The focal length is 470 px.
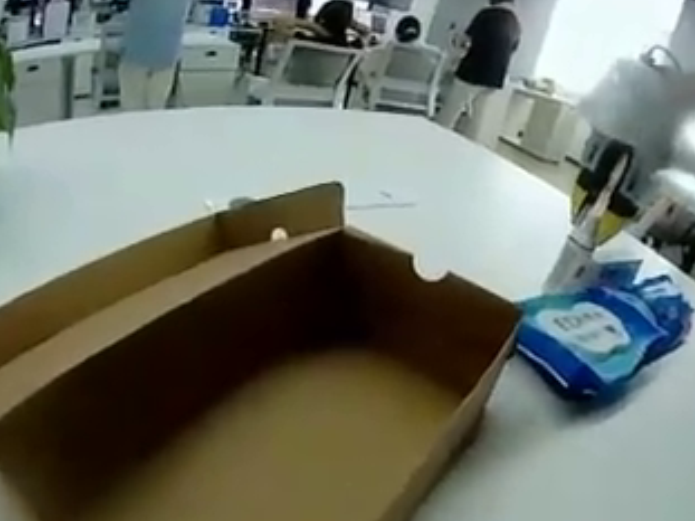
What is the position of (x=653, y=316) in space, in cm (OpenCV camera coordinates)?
(32.4, 5.1, 42.3)

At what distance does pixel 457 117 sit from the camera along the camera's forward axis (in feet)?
10.987

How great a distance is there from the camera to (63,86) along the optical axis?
2500 millimetres

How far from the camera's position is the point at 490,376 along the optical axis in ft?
0.917

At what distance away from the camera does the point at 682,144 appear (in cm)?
34.3

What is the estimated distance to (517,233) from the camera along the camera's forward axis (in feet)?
2.168

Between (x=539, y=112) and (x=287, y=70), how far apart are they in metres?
2.871

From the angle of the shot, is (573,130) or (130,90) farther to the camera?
(573,130)

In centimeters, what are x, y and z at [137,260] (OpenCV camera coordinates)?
(-18.2, -0.6, 37.9)

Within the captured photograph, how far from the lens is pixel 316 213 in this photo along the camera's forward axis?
38.4 cm

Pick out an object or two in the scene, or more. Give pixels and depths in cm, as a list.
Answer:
- box [269,439]: 28.1 cm

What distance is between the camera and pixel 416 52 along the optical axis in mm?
2975

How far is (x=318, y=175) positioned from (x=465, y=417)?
52.7 cm

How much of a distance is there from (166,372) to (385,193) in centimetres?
49.3

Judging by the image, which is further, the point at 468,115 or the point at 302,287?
the point at 468,115

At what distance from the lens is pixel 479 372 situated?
0.321 metres

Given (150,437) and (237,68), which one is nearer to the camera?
(150,437)

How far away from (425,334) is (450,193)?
461 mm
